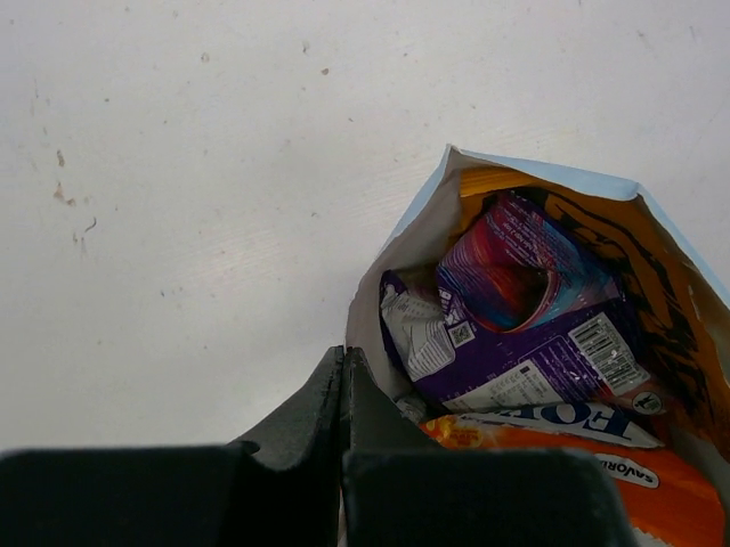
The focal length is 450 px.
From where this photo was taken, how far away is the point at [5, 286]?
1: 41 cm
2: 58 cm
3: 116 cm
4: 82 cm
1: 41 cm
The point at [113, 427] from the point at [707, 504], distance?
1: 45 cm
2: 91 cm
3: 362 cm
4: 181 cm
1: 45 cm
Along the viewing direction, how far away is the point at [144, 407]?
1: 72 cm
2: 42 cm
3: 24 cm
2: 42 cm
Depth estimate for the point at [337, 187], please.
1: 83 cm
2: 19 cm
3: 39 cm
3: 39 cm
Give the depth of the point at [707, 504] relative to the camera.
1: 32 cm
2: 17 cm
2: 17 cm
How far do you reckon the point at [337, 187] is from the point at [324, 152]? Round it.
3 cm
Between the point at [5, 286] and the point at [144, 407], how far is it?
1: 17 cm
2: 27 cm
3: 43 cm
1: 17 cm
